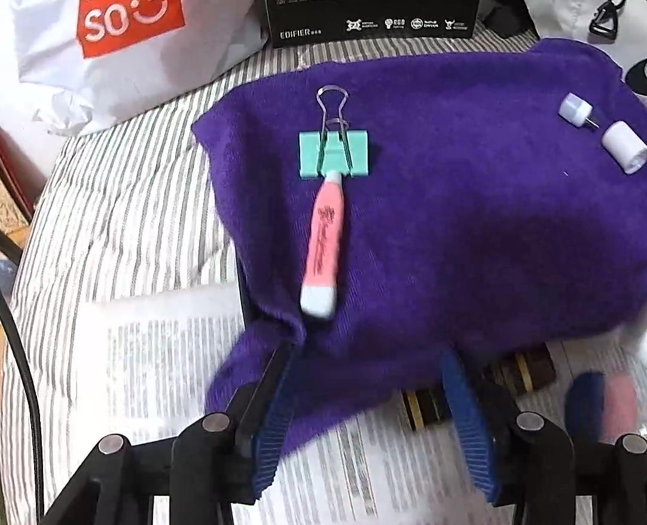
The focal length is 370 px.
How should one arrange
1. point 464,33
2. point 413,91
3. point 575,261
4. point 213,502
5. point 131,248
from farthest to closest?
point 464,33 → point 413,91 → point 131,248 → point 575,261 → point 213,502

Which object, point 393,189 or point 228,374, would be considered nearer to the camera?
point 228,374

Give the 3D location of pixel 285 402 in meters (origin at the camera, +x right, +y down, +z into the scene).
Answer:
(-0.011, 0.039, 0.097)

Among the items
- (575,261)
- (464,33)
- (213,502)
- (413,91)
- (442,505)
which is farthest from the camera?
(464,33)

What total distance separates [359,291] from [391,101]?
0.483 feet

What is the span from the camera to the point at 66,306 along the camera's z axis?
202 millimetres

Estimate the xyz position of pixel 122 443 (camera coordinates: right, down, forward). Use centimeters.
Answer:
(-4.9, 4.2, 7.0)

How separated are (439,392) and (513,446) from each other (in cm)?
8.4

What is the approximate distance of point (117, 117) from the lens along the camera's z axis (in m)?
0.28

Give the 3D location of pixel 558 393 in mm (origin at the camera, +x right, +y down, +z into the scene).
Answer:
(115, 67, 148)

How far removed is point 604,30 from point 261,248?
0.34 m

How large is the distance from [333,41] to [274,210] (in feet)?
0.74

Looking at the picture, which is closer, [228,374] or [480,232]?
[228,374]

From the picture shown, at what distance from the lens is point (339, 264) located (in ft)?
0.62

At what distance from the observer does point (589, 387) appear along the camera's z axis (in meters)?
0.13

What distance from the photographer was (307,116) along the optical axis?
0.779 ft

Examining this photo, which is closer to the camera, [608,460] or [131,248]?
[608,460]

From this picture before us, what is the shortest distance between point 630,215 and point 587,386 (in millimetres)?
138

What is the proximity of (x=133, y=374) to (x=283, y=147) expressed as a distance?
6.43 inches

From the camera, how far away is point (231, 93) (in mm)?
224

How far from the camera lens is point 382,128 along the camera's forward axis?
9.36 inches

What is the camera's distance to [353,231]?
19.9cm

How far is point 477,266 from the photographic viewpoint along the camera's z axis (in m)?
0.18
